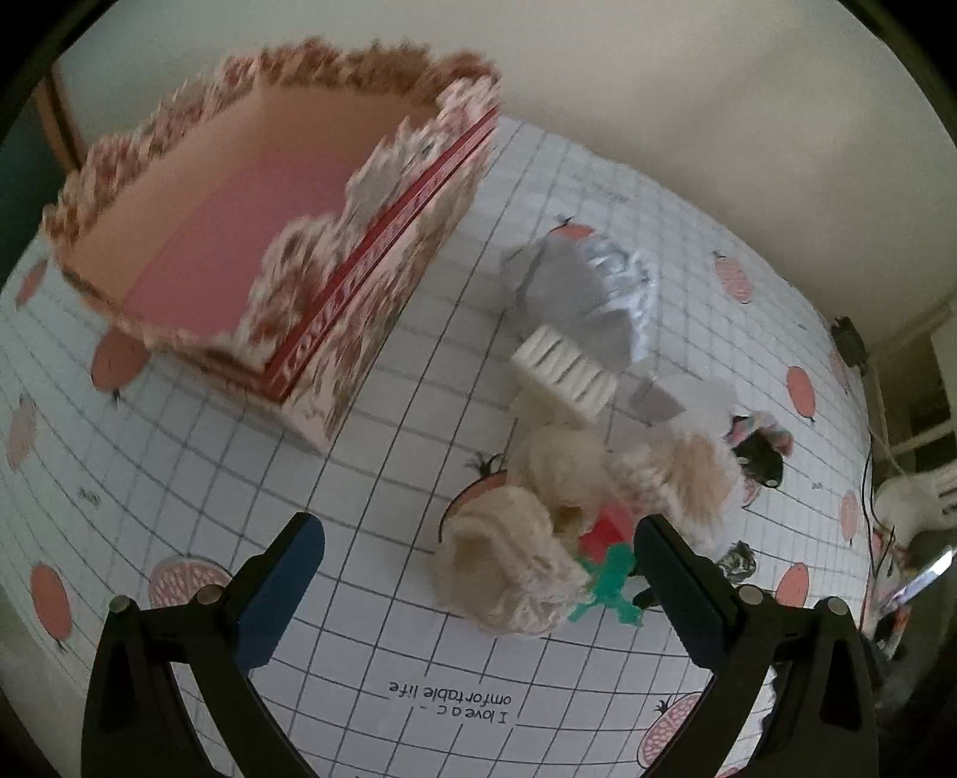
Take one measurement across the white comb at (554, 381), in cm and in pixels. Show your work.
True span ~ 4.6 cm
Edges: (516, 352), (598, 414)
Span in pixels = sqrt((598 - 516)**2 + (414 - 352)**2) = 103 px
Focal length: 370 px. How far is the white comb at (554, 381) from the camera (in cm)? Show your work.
Distance = focal length * true span / span in pixels = 370 * 4.6 / 103 = 16.5 cm
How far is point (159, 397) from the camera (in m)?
0.154
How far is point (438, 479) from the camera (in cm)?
17.4
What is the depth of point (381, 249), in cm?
13.5
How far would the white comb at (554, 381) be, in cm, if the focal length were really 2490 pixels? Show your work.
Distance = focal length * true span / span in pixels = 2490 * 4.6 / 103 = 111.2 cm
